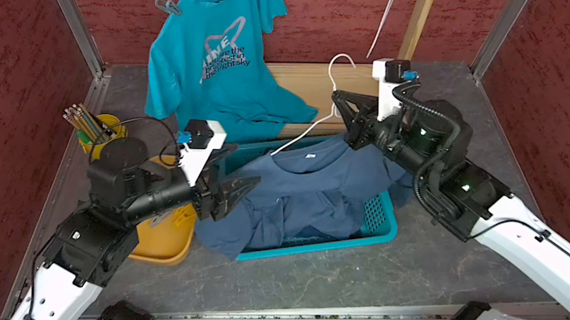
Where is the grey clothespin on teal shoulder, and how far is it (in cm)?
(169, 6), 71.1 cm
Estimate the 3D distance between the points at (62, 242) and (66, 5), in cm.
78.0
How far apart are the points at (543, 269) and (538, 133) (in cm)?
65.8
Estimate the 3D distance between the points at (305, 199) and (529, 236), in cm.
43.7
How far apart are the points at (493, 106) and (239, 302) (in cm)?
92.0
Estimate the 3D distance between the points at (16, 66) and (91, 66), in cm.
34.6
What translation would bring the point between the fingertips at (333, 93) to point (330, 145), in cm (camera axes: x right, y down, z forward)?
0.2, 9.4, 4.1
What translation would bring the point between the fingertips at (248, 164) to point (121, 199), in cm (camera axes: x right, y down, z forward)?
-14.8, 2.2, -14.5
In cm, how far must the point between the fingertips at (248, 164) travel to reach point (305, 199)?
25.7
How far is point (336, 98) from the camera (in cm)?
67.5
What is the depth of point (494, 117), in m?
1.174
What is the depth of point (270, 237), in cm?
83.0
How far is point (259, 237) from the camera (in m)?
0.830
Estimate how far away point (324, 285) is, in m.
0.837
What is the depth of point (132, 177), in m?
0.485
